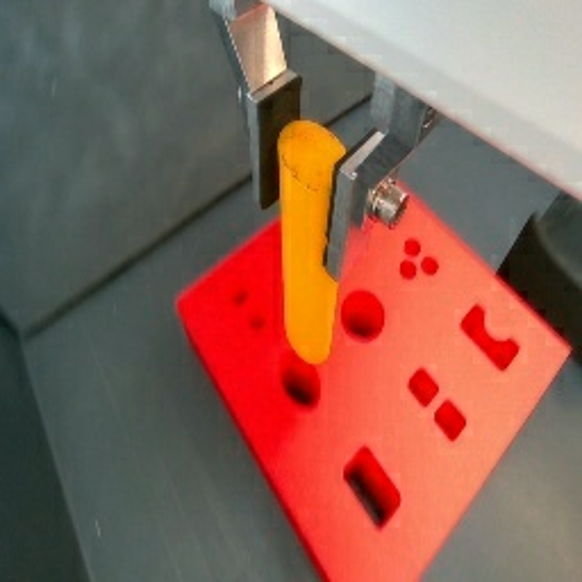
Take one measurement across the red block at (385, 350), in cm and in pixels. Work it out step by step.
Real span ≈ 22.9 cm
Edge pixels: (264, 472), (476, 260)
Span in the image = √((476 - 264)² + (472 - 260)²) = 300 px
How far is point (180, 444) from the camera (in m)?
0.302
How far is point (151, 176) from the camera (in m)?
0.379
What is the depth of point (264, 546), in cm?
26.8
